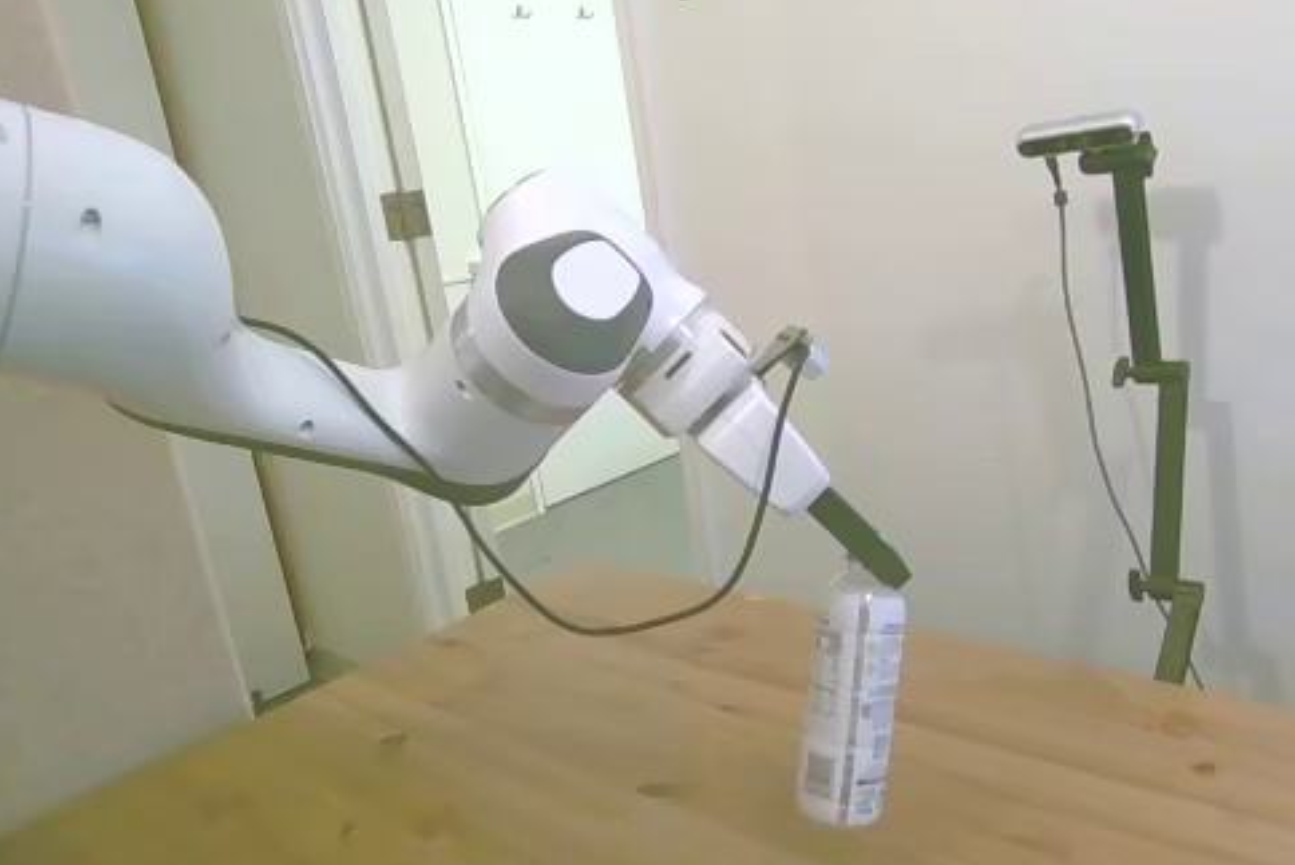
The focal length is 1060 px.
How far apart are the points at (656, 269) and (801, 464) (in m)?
0.161
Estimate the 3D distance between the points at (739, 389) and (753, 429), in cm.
2.6
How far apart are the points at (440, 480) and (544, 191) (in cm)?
18.7
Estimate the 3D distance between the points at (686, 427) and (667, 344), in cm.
6.3
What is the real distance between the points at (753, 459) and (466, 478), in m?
0.173
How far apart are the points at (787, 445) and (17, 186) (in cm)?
38.0
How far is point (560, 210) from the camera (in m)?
0.643
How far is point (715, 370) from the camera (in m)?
0.614
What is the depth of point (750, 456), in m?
0.611
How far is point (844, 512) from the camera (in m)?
0.689
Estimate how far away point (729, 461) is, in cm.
61.2
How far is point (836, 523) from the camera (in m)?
0.690
